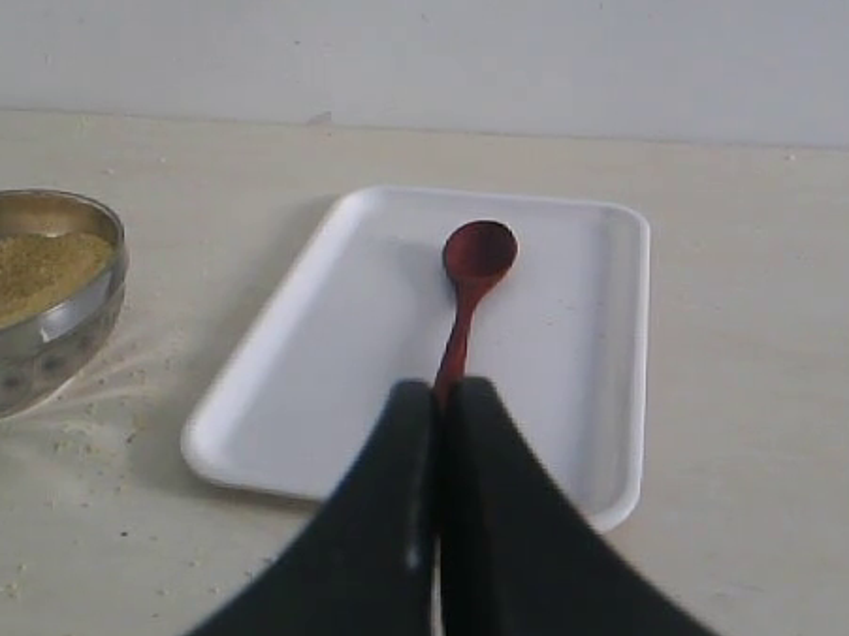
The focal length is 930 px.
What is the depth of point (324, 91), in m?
0.710
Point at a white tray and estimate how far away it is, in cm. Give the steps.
Position in the image: (358, 320)
Edges: (251, 329), (644, 371)
Apparent size = sqrt((644 - 251)**2 + (371 - 329)**2) = 395 px
Actual size ~ 19.7 cm
Depth = focal length * actual size / apparent size = 930 * 19.7 / 395 = 46.4 cm
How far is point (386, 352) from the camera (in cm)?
46.8
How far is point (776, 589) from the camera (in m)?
0.342
